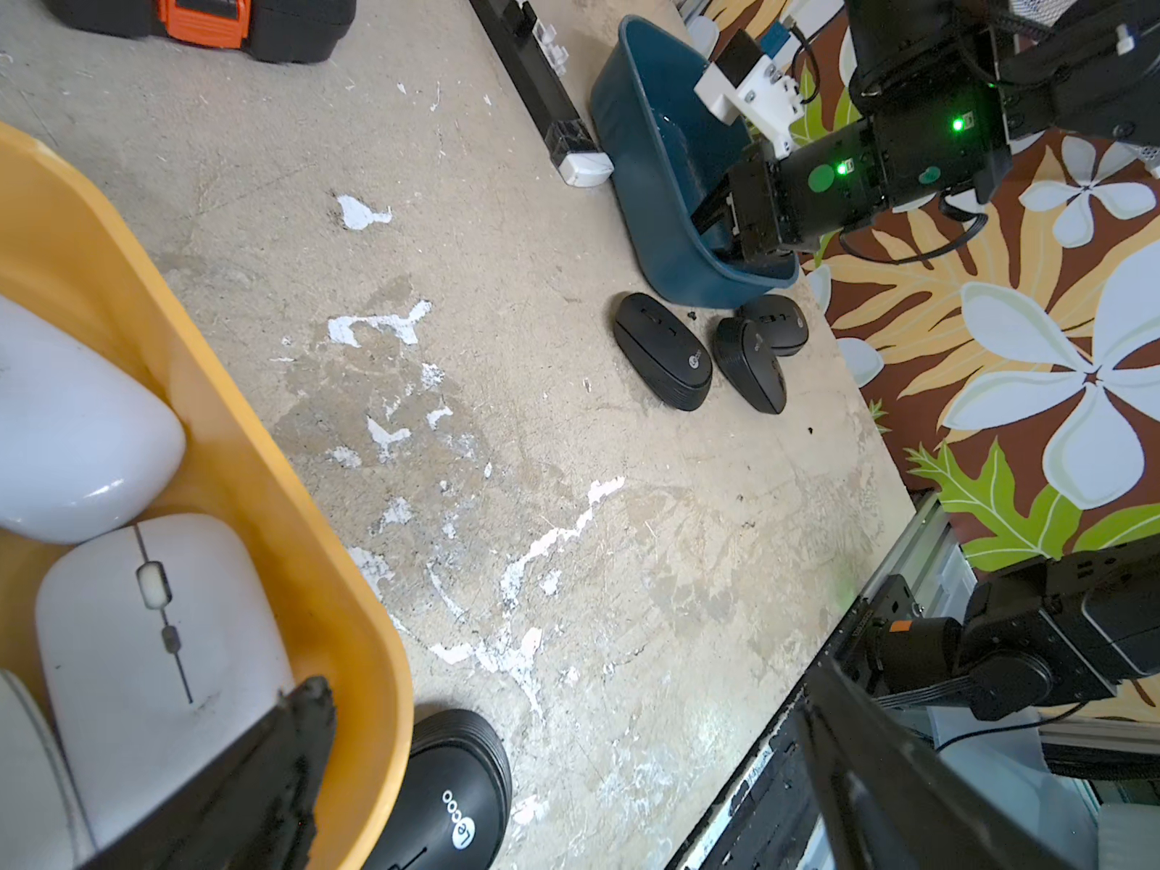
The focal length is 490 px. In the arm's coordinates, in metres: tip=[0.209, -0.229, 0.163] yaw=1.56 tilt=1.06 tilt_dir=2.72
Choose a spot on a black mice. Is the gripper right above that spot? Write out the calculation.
Black mice: at (664, 349)
Going straight down, the gripper lands at: (372, 691)
Error right in the picture ~ 0.164 m
Error up in the picture ~ 0.211 m
Picture right, in the arm's axes = (cos(yaw), sin(yaw)) = (cos(1.56), sin(1.56)) = (0.011, 1.000)
Picture up, in the arm's axes = (-sin(yaw), cos(yaw)) = (-1.000, 0.011)
Move = error right * picture right + error up * picture up = 0.164 * (0.011, 1.000) + 0.211 * (-1.000, 0.011) = (-0.209, 0.166) m
New position = tip + move = (0.209, -0.229) + (-0.209, 0.166) = (0.000, -0.063) m
Distance to move = sqrt((-0.209)**2 + 0.166**2) = 0.267 m
Lined up (within 0.02 m)? 0.267 >= 0.02, so no
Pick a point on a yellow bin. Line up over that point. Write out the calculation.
Yellow bin: at (50, 249)
Going straight down, the gripper lands at: (372, 691)
Error right in the picture ~ -0.140 m
Error up in the picture ~ 0.133 m
Picture right, in the arm's axes = (cos(yaw), sin(yaw)) = (cos(1.56), sin(1.56)) = (0.011, 1.000)
Picture up, in the arm's axes = (-sin(yaw), cos(yaw)) = (-1.000, 0.011)
Move = error right * picture right + error up * picture up = -0.140 * (0.011, 1.000) + 0.133 * (-1.000, 0.011) = (-0.135, -0.139) m
New position = tip + move = (0.209, -0.229) + (-0.135, -0.139) = (0.074, -0.368) m
Distance to move = sqrt((-0.135)**2 + (-0.139)**2) = 0.194 m
Lined up to begin with (within 0.02 m)? 0.194 >= 0.02, so no
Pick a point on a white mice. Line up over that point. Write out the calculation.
White mice: at (166, 665)
Going straight down, the gripper lands at: (372, 691)
Error right in the picture ~ -0.072 m
Error up in the picture ~ 0.008 m
Picture right, in the arm's axes = (cos(yaw), sin(yaw)) = (cos(1.56), sin(1.56)) = (0.011, 1.000)
Picture up, in the arm's axes = (-sin(yaw), cos(yaw)) = (-1.000, 0.011)
Move = error right * picture right + error up * picture up = -0.072 * (0.011, 1.000) + 0.008 * (-1.000, 0.011) = (-0.009, -0.072) m
New position = tip + move = (0.209, -0.229) + (-0.009, -0.072) = (0.200, -0.301) m
Distance to move = sqrt((-0.009)**2 + (-0.072)**2) = 0.073 m
Lined up to begin with (within 0.02 m)? 0.073 >= 0.02, so no
